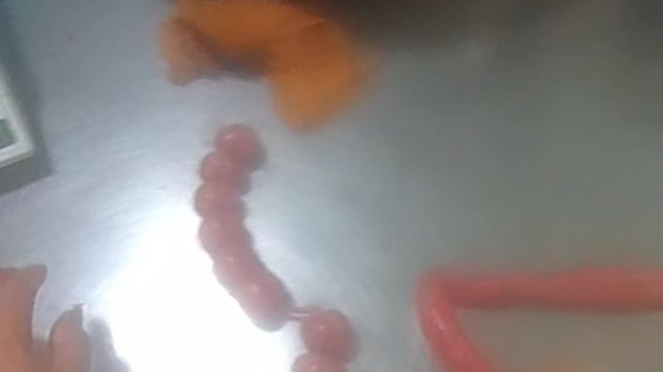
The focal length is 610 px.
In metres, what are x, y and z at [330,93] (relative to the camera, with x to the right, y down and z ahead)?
(0.000, -0.090, 0.596)

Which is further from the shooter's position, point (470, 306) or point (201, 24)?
point (201, 24)

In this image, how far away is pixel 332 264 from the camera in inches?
20.43

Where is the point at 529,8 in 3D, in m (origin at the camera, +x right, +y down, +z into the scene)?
(0.252, -0.227, 0.762)

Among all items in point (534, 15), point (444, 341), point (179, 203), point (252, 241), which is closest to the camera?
point (444, 341)

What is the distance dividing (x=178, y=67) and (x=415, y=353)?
34.5cm

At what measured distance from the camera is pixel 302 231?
533 millimetres

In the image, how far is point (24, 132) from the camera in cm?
54.3

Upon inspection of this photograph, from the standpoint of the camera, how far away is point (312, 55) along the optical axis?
1.958ft

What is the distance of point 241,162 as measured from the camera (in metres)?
0.547

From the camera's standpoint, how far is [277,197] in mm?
547

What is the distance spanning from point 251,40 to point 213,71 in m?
0.049

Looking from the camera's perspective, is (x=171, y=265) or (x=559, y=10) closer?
(x=171, y=265)

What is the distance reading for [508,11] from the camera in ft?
2.477

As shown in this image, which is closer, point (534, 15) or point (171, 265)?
point (171, 265)

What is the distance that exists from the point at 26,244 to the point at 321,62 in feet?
0.993

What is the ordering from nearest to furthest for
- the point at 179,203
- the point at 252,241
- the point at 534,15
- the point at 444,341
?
1. the point at 444,341
2. the point at 252,241
3. the point at 179,203
4. the point at 534,15

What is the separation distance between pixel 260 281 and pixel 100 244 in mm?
151

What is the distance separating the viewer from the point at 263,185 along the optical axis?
55.0cm

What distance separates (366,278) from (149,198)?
0.677 ft

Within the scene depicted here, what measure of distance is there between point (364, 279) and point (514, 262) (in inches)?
5.03

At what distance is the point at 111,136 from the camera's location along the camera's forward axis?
0.582 meters

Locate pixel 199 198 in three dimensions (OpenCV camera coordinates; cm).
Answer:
(-10.9, 1.0, 52.0)
